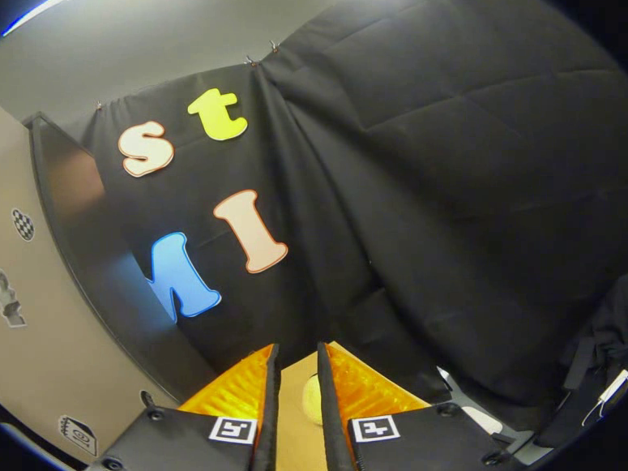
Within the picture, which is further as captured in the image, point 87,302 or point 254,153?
point 254,153

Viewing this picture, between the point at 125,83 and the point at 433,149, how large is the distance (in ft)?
3.851

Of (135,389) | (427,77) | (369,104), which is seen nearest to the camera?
(135,389)

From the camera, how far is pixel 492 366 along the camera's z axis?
0.638 m

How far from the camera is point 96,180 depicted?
41.4cm

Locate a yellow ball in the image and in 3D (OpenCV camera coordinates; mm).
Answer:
(310, 398), at (1, 465, 528)

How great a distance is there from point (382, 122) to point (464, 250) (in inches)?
19.16

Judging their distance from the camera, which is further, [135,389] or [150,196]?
[150,196]

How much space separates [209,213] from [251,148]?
1.077 feet

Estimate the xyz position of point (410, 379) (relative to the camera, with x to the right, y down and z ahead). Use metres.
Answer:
(0.496, 0.803, 1.026)

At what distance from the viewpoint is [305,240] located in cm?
94.2

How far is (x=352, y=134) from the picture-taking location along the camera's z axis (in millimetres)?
767

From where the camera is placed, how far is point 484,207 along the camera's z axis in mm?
572

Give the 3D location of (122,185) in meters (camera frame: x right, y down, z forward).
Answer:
(-0.609, -0.189, 0.644)

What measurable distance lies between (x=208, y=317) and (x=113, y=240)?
0.454m

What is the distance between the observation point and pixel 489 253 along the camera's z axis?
1.952 ft

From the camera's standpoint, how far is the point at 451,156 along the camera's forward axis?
588 mm

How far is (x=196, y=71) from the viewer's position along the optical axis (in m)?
0.830
